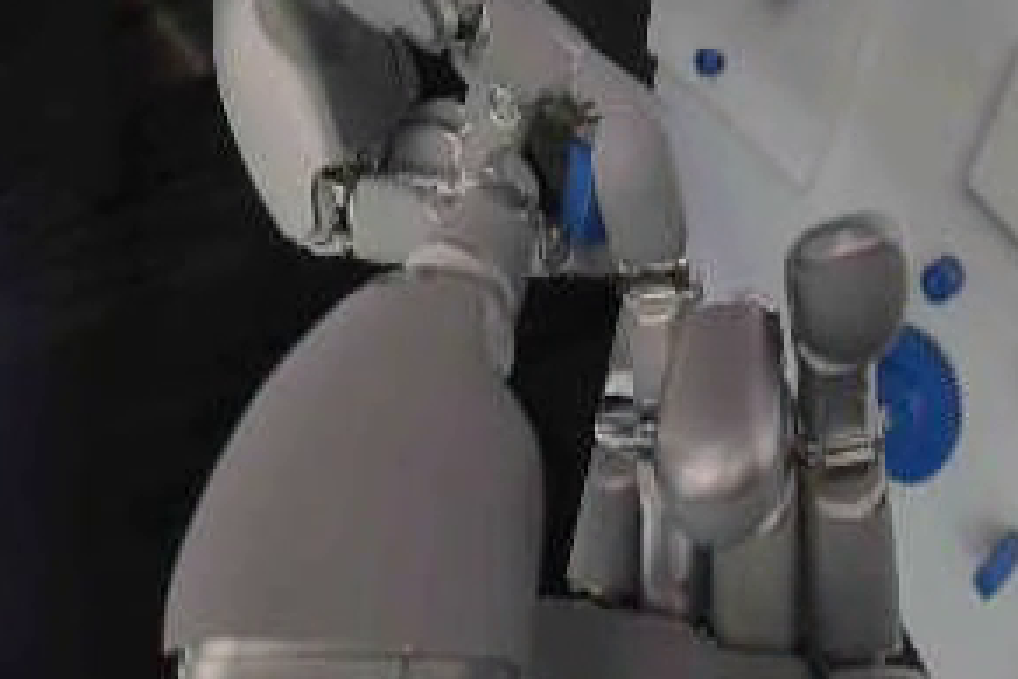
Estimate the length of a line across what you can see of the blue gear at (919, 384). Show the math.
Real size ~ 5.3 cm
Endpoints: (914, 326), (928, 476)
Size in pixels = sqrt((928 - 914)**2 + (476 - 326)**2) = 151 px
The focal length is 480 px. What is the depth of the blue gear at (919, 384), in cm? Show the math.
Depth = focal length * real size / size in pixels = 480 * 5.3 / 151 = 16.8 cm
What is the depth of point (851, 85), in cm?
17.5
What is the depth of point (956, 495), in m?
0.16
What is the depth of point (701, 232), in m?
0.32
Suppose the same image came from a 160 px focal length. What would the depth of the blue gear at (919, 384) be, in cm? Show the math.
Depth = focal length * real size / size in pixels = 160 * 5.3 / 151 = 5.6 cm
